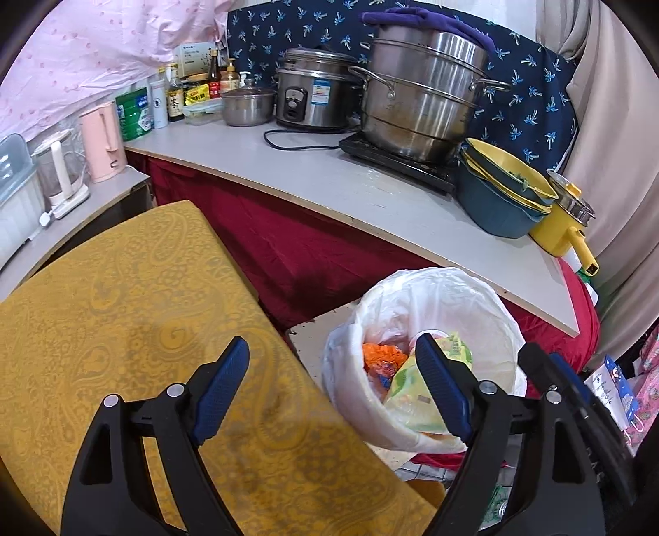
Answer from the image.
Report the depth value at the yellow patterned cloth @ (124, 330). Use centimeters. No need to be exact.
23 centimeters from the camera.
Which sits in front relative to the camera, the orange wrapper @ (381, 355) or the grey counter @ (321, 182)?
Looks like the orange wrapper.
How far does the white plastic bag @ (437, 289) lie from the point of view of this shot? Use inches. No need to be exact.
It's 14 inches away.
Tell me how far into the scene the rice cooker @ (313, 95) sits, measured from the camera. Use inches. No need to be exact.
Roughly 23 inches.
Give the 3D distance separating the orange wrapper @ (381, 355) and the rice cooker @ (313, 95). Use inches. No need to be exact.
About 26 inches, straight-line.
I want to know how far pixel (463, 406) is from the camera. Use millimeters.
Estimated at 65 millimeters.
